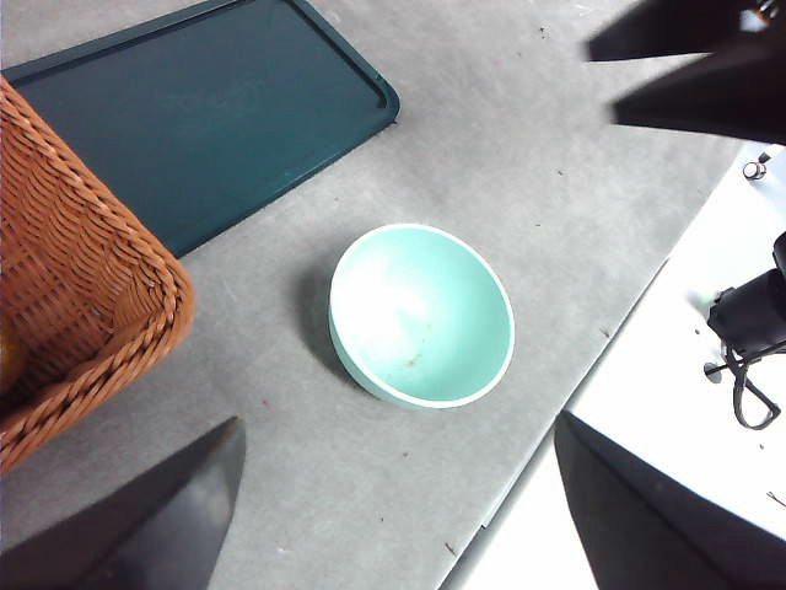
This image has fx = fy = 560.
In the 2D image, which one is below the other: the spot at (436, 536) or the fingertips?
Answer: the spot at (436, 536)
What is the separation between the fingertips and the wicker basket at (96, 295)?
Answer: 24.9cm
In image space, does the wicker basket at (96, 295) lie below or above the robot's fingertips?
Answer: above
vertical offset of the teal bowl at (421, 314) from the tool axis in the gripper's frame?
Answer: 8.3cm down
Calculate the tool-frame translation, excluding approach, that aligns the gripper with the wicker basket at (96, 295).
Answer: 16.8cm to the left and 3.6cm down
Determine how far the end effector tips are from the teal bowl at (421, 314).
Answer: 28.1cm
